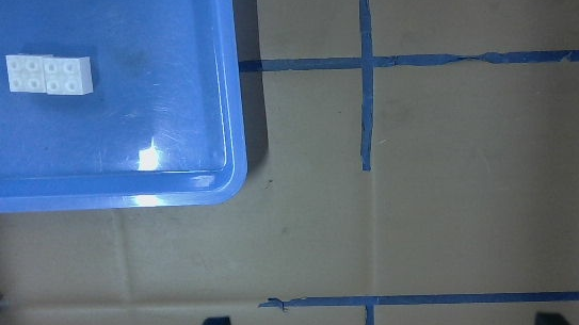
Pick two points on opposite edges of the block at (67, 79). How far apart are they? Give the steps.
Physical size ≈ 3.1 cm
Edge pixels: (67, 58), (67, 94)
Size in pixels = 94 - 58 = 36 px
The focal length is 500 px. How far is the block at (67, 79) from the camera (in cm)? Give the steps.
Distance = focal length · physical size / size in pixels = 500 · 3.1 / 36 = 43.1 cm
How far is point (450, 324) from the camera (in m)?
0.509
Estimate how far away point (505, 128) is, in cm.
45.7
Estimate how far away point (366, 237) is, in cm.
48.6
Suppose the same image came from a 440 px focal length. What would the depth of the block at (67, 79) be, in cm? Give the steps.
Distance = focal length · physical size / size in pixels = 440 · 3.1 / 36 = 37.9 cm
